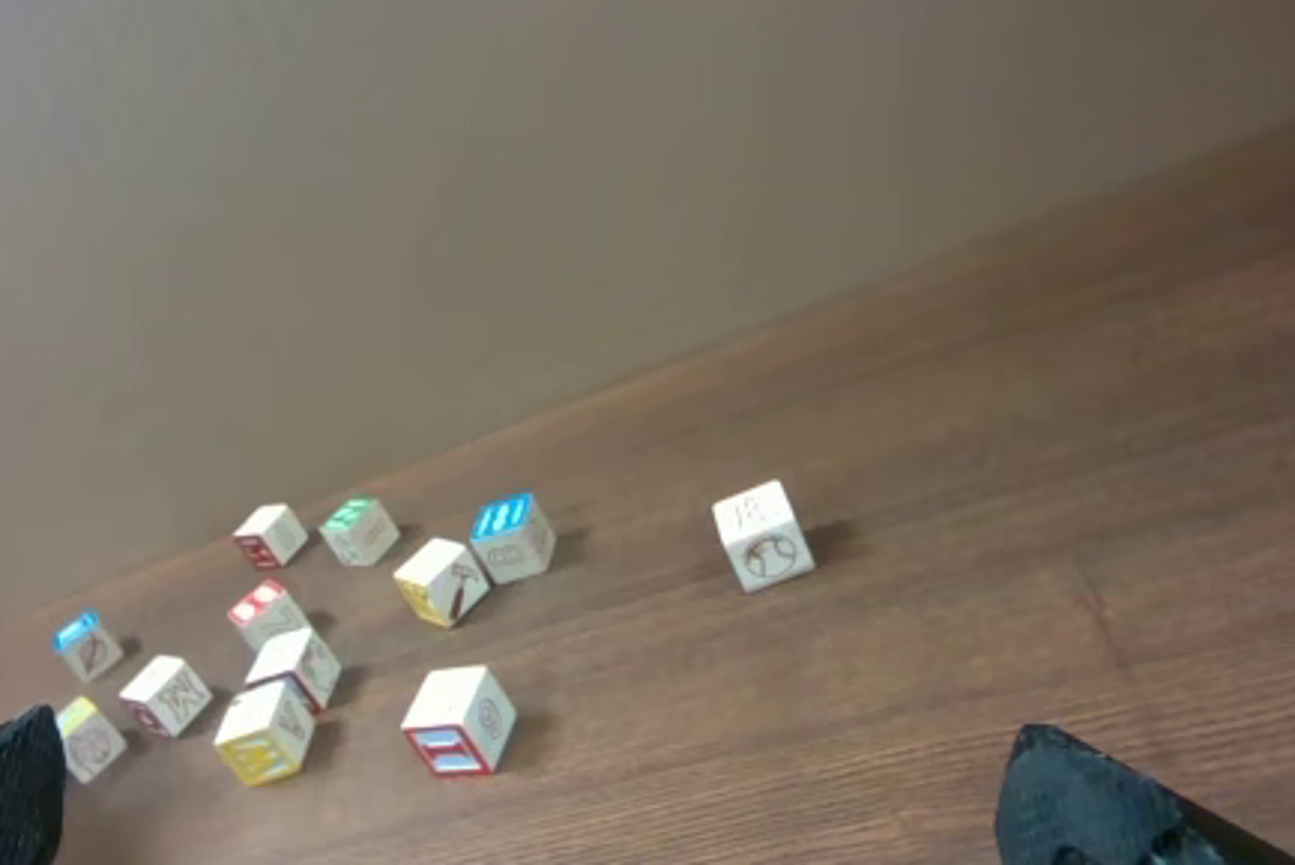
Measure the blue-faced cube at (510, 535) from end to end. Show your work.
Actual size: about 4.0 cm
Edge pixels: (495, 504), (531, 576)
Size in the image = sqrt((531 - 495)^2 + (576 - 504)^2) = 80 px
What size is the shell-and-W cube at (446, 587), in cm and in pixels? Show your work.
Actual size: about 3.8 cm
Edge pixels: (417, 551), (466, 612)
Size in the image = sqrt((466 - 417)^2 + (612 - 551)^2) = 78 px
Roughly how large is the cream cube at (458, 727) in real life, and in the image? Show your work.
Actual size: about 4.7 cm
Edge pixels: (435, 775), (487, 670)
Size in the image = sqrt((487 - 435)^2 + (775 - 670)^2) = 117 px
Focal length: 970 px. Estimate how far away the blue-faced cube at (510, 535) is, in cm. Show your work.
Distance = focal length * actual size / size in the image = 970 * 4.0 / 80 = 48.5 cm
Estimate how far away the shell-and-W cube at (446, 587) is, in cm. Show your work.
Distance = focal length * actual size / size in the image = 970 * 3.8 / 78 = 47.3 cm
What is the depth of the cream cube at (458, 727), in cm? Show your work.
Distance = focal length * actual size / size in the image = 970 * 4.7 / 117 = 39.0 cm
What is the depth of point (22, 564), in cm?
76.8
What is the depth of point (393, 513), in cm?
62.5
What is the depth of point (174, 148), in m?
0.604
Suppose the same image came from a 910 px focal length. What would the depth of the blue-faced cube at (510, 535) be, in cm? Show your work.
Distance = focal length * actual size / size in the image = 910 * 4.0 / 80 = 45.5 cm
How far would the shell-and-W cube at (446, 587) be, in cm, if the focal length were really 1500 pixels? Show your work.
Distance = focal length * actual size / size in the image = 1500 * 3.8 / 78 = 73.1 cm
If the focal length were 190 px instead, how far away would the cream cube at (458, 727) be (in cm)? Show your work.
Distance = focal length * actual size / size in the image = 190 * 4.7 / 117 = 7.6 cm
